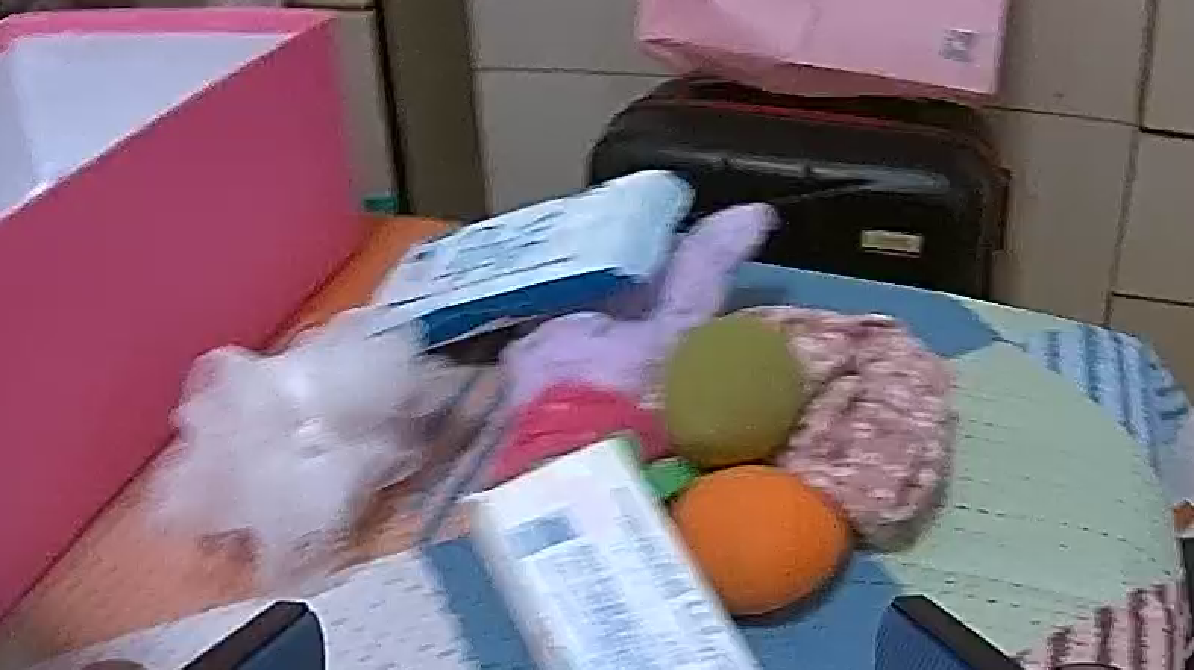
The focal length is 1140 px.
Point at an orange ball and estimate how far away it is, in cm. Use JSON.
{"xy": [763, 535], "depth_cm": 28.8}
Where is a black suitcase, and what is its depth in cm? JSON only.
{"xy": [898, 194], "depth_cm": 89.4}
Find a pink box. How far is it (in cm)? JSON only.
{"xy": [29, 222], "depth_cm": 29.9}
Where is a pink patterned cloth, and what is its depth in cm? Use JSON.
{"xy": [873, 440], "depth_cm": 32.3}
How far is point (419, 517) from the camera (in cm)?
34.8
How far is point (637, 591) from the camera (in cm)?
26.9
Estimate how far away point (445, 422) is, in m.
0.390
